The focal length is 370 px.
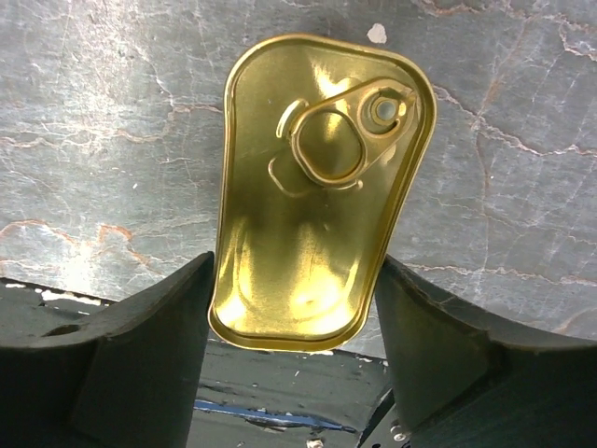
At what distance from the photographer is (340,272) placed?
12.9cm

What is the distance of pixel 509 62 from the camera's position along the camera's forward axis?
0.140m

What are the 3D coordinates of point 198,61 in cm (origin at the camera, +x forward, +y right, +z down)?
(12.8, -3.5, -5.8)

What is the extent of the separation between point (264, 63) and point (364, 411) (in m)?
0.218

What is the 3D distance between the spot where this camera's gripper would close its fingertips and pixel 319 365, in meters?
0.091

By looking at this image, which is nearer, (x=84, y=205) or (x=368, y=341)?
(x=84, y=205)

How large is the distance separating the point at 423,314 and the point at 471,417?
0.088ft

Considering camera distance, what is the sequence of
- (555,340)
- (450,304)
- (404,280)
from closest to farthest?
(555,340)
(450,304)
(404,280)

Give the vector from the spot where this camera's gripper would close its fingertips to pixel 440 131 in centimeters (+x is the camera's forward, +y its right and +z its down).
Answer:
(0.1, 6.1, -5.6)

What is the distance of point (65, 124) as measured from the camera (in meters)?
0.133

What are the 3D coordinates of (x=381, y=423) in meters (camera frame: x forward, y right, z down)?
(0.229, 0.053, 0.126)

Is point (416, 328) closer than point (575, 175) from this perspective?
Yes

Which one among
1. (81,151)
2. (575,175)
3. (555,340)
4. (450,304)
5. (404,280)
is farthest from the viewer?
(575,175)

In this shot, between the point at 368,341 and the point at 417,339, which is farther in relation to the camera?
the point at 368,341

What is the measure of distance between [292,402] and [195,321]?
0.131 meters

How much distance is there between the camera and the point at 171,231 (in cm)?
15.9

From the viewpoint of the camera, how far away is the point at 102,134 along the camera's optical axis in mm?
136

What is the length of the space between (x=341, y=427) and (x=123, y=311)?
19.7 cm

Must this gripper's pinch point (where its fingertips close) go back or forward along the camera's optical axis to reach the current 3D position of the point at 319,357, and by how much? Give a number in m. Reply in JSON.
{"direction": "forward", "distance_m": 0.058}

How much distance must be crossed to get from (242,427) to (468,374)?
19.7 cm

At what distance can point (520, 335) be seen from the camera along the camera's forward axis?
7.0 cm

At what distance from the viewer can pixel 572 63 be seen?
14.3 centimetres

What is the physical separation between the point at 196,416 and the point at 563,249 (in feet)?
0.745

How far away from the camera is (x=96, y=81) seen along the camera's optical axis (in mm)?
128

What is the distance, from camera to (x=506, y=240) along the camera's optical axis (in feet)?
0.601

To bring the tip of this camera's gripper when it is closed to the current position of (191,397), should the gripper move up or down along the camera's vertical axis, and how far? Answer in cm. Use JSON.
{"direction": "down", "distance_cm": 3.9}

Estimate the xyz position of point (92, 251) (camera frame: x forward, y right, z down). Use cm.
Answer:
(16.0, -9.1, 1.2)
